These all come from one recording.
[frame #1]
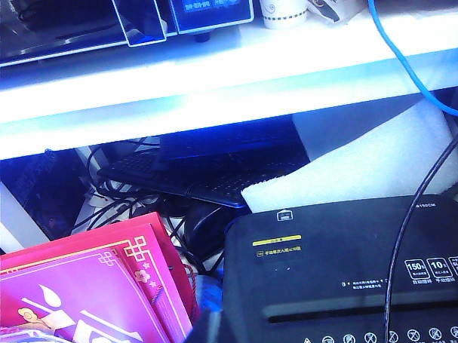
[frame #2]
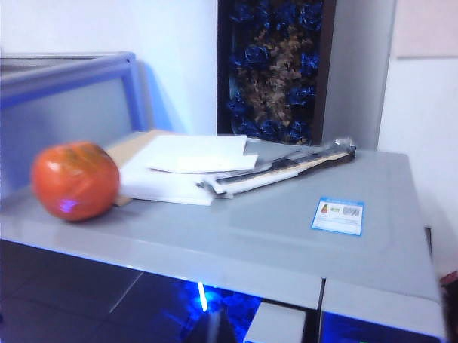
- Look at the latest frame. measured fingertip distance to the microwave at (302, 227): 9.1 inches
